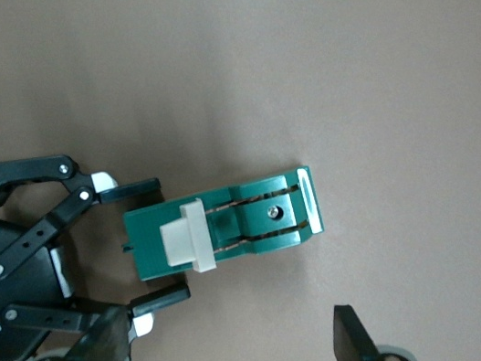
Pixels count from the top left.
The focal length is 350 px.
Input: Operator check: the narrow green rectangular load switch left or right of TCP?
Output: left
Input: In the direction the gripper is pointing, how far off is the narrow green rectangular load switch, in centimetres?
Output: 3.2
